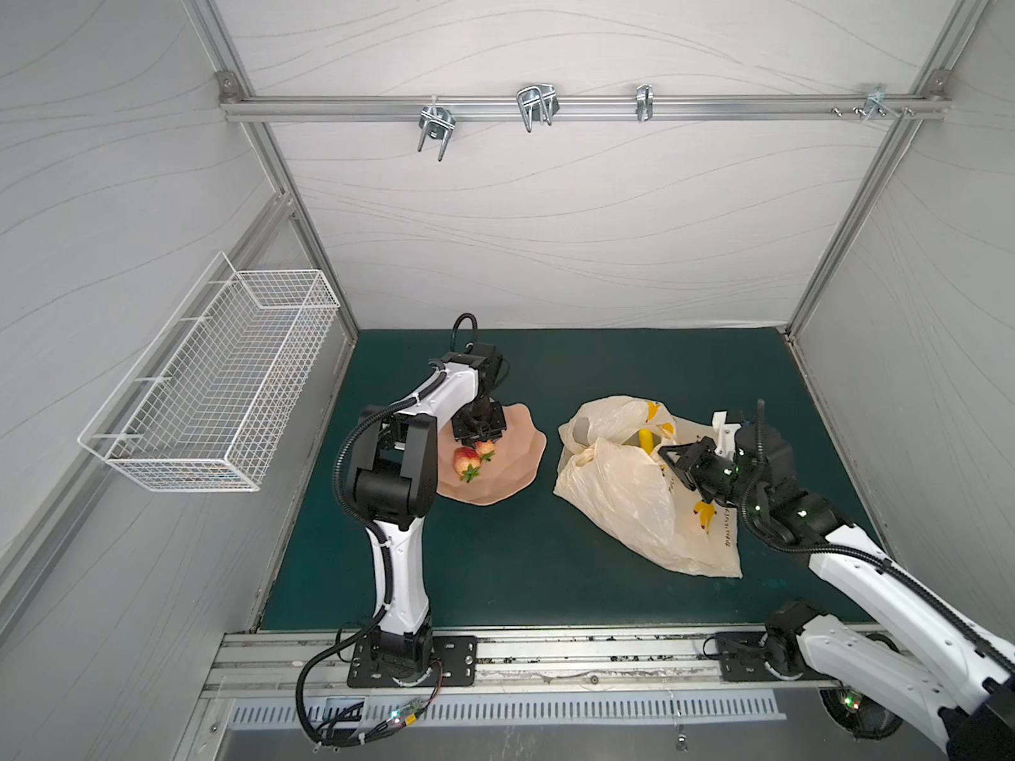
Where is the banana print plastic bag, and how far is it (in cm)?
(613, 465), 76.4 cm
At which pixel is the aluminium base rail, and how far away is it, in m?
(669, 662), 0.766 m
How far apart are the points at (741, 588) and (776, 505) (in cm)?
31.5
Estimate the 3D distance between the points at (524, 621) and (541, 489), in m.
0.225
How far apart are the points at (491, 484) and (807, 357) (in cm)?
91.1
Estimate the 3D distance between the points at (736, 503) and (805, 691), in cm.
35.0
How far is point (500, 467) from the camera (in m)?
0.978
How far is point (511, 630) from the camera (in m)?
0.796
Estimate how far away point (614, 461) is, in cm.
76.2
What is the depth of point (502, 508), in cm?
87.1
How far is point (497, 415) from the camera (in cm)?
91.7
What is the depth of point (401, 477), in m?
0.548
